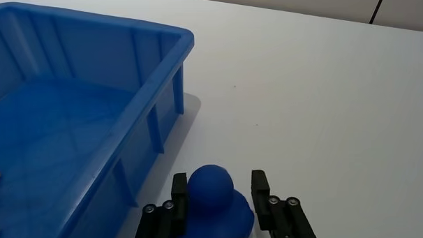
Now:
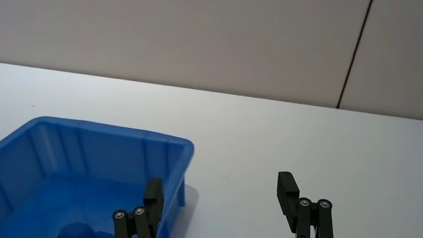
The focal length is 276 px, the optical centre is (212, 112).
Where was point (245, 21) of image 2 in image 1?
out of view
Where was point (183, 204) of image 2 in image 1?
[181, 111]
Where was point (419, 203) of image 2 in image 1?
out of view
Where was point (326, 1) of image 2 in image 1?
out of view
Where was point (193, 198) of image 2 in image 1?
[194, 106]
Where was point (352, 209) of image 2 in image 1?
[382, 125]
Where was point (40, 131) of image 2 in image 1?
[9, 21]
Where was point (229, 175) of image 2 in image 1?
[237, 86]
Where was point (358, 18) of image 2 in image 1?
out of view
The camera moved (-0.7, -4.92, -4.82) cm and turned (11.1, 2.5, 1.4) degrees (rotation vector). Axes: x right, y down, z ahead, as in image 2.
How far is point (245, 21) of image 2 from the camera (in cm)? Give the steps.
Match in image 1: out of view, so can't triangulate
Depth by eye ~ 45.6 cm
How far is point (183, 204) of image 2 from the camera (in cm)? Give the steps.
Match in image 1: (181, 111)
Lens distortion: small
With the camera's turn undone = (181, 111) rotated by (-11.1, -2.5, -1.4) degrees = (169, 166)
Disparity in y = 166 - 204 = -38 px
Pixels from centre = 166 - 112 = 54 px
Depth = (focal length * move down - pixels from centre * move ahead) / disparity = (276 * (-4.92) - 54 * (-4.82)) / (-38) = (-1357.92 - (-260.28)) / (-38) = -1097.64 / (-38) = 28.9 cm
